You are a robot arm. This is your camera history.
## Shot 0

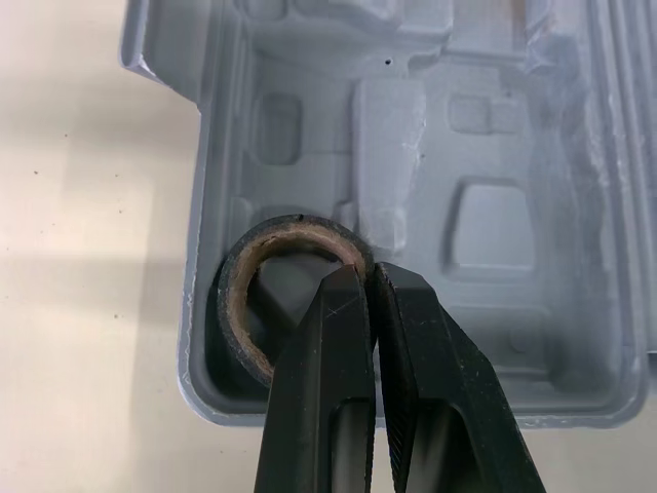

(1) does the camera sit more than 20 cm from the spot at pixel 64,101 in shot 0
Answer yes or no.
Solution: no
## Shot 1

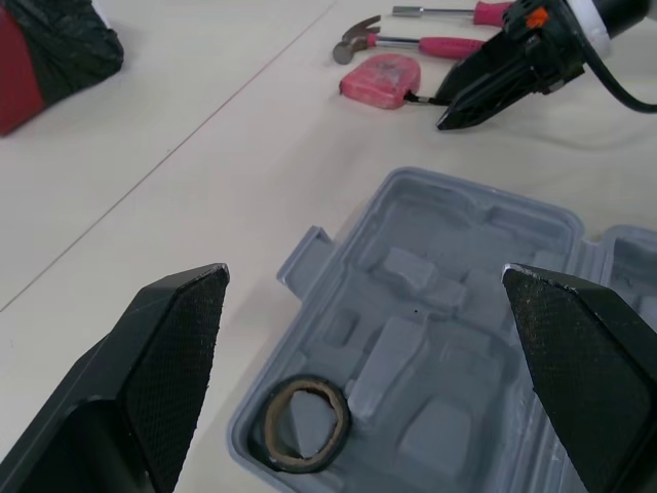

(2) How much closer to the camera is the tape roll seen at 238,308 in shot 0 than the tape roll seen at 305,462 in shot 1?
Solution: 7.3 cm
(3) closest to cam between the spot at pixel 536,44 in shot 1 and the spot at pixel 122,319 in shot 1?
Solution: the spot at pixel 122,319 in shot 1
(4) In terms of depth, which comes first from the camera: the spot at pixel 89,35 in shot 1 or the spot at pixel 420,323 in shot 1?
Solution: the spot at pixel 420,323 in shot 1
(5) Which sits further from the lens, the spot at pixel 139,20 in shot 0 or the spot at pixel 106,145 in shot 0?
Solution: the spot at pixel 106,145 in shot 0
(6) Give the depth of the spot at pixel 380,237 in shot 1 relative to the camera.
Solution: roughly 25.1 cm
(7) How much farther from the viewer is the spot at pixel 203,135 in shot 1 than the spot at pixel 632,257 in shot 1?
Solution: roughly 13.3 cm
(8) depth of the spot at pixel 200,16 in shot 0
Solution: roughly 10.8 cm
